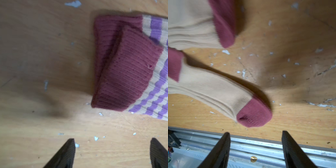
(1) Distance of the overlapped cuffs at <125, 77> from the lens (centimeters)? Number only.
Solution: 9.5
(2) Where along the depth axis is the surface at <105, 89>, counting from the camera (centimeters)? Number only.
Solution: 9.9
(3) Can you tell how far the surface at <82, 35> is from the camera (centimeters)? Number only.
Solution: 9.5
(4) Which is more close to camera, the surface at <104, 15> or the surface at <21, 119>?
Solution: surface at <104, 15>
